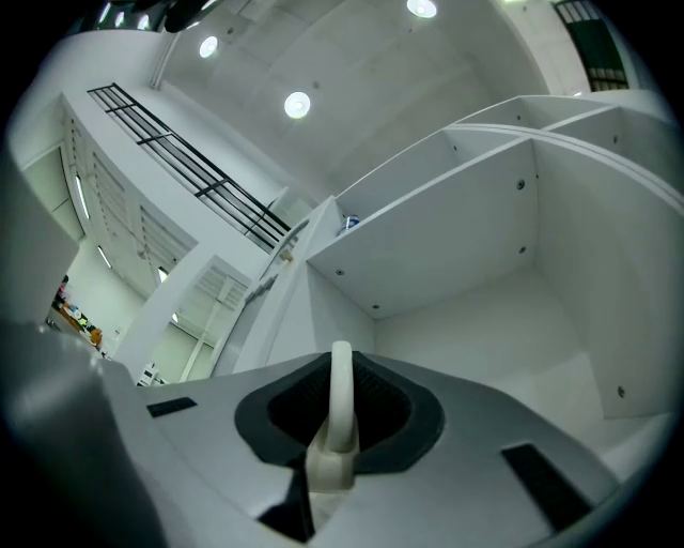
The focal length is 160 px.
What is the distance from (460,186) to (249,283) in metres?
1.910

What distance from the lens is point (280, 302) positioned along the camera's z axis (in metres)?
0.210

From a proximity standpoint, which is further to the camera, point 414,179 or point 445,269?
point 414,179

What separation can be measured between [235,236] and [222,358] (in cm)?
179.0

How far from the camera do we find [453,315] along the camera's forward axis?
0.895ft

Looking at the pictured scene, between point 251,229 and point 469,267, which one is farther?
point 251,229

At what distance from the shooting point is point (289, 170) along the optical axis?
3.274 m

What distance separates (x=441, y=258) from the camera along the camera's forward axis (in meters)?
0.239

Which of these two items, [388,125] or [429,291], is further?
[388,125]

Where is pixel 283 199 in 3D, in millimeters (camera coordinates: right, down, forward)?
(-1329, -1667, 3337)

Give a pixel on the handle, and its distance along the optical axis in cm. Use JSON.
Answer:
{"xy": [340, 402], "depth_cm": 8.1}

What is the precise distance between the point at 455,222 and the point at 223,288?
2.400 meters

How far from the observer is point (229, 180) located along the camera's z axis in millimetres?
1993

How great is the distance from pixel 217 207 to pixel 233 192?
1.377 ft

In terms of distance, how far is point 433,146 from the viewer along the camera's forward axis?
33.9 centimetres

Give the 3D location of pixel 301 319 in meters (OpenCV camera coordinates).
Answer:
(-0.059, 0.066, 0.225)

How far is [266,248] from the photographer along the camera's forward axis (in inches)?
87.75

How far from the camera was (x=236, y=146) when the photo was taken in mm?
2515
